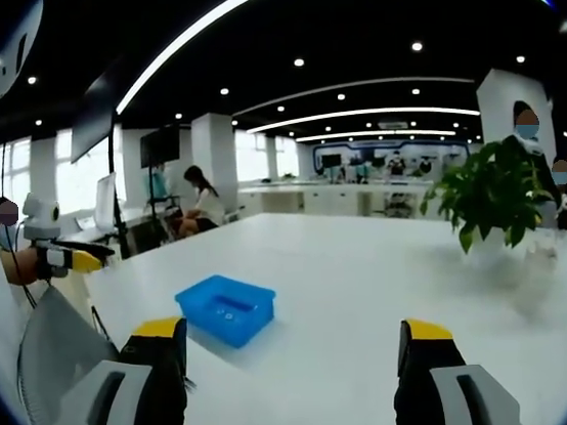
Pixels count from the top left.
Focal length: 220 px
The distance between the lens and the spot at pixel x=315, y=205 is 3.0 metres.
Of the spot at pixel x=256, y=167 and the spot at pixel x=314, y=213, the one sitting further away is the spot at pixel x=256, y=167.
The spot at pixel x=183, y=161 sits 4.6 metres from the camera.
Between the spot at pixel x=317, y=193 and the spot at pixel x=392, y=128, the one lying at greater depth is the spot at pixel x=392, y=128.
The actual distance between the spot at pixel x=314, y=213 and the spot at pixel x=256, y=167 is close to 2.8 metres.
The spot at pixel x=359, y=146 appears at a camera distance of 5.1 metres.
